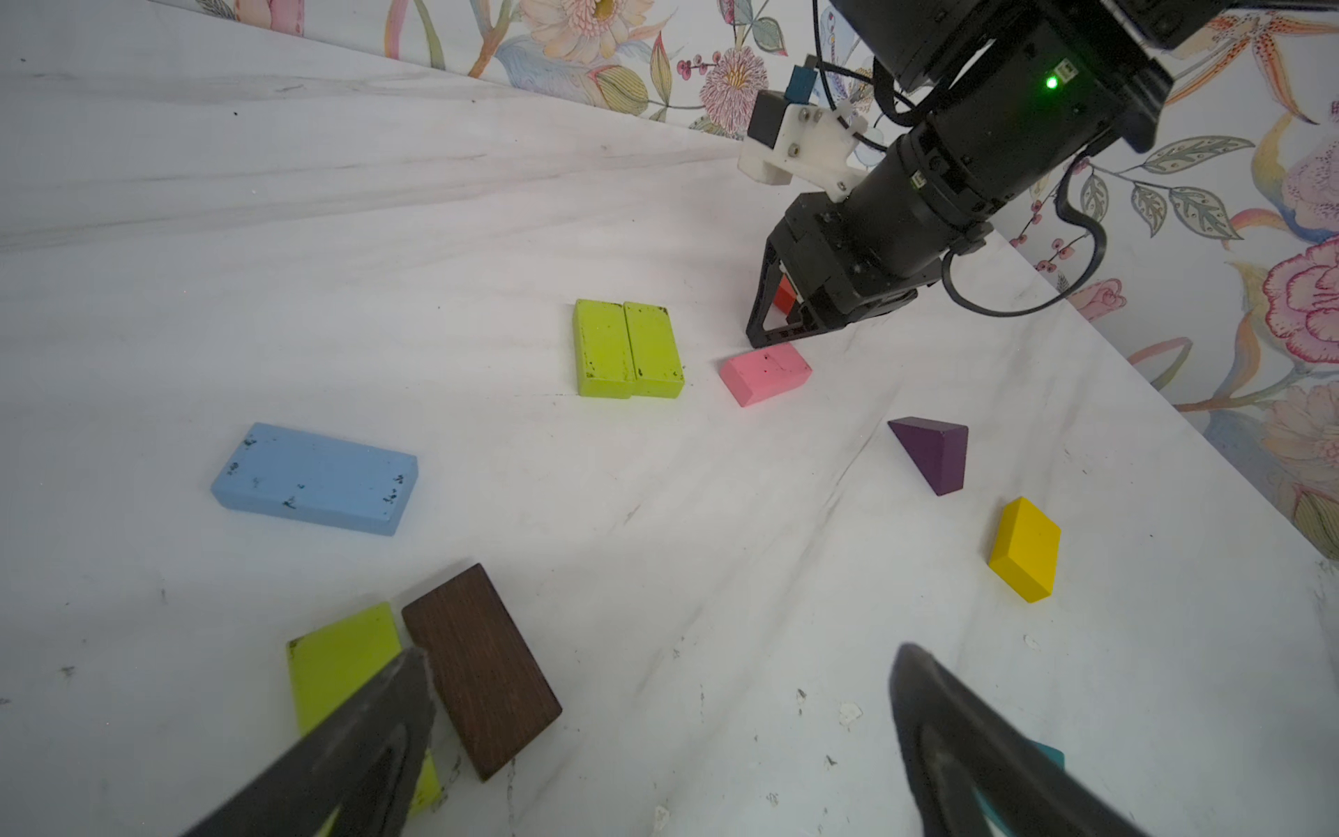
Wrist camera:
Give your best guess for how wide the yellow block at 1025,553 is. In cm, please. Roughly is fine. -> 4
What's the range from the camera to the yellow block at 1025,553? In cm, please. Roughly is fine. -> 29
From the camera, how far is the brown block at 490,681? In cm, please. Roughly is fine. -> 16
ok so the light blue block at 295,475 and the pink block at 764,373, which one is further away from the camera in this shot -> pink block
